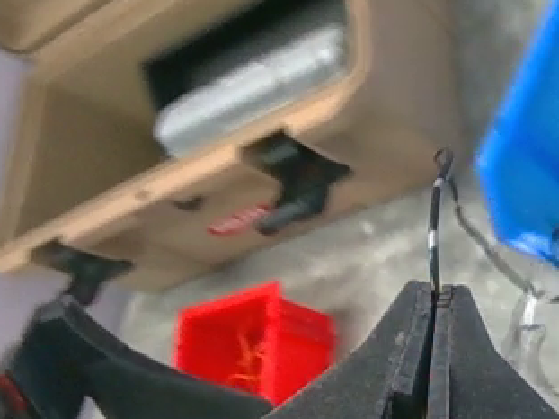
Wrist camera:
Q1. Camera-to-pixel (227, 151) range?
A1. It's roughly 59.9 centimetres from the lens.

Q2. Say how far pixel (72, 238) is from pixel (227, 151).
A2. I get 18.3 centimetres.

Q3. What's the range from the camera to pixel (523, 365)?
A3. I'd estimate 55.3 centimetres.

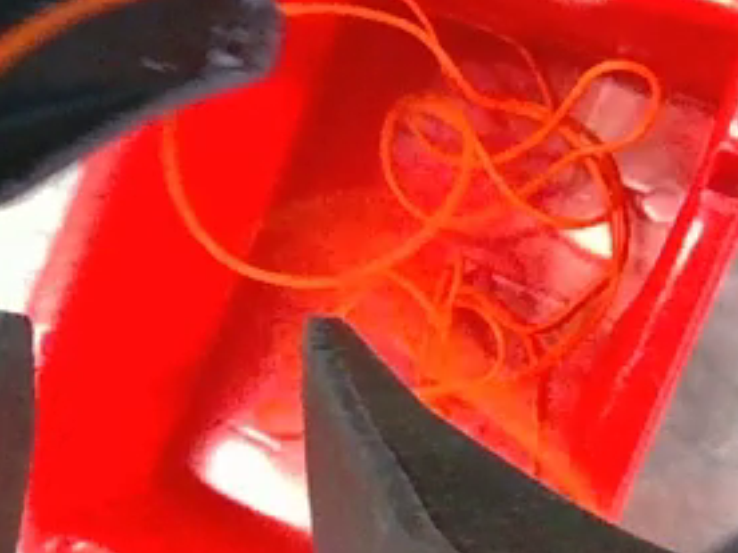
Q4. Camera-to-pixel (62, 391) range?
A4. It's roughly 25.7 centimetres from the lens.

Q5. Say how far pixel (153, 134) is from pixel (57, 519).
A5. I get 9.1 centimetres.

Q6. What's the range from the camera to pixel (153, 134)?
A6. I'd estimate 25.5 centimetres.

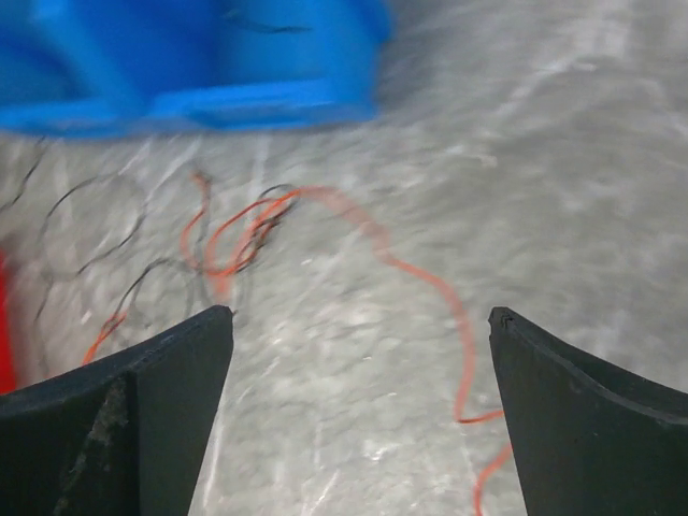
Q7. Camera-to-pixel (358, 95) range?
A7. It's roughly 24.6 centimetres from the lens.

Q8. Say how far pixel (80, 415) is from pixel (314, 209).
A8. I get 24.0 centimetres.

Q9. What's the range from the camera to pixel (339, 96)?
A9. I'd estimate 24.2 centimetres.

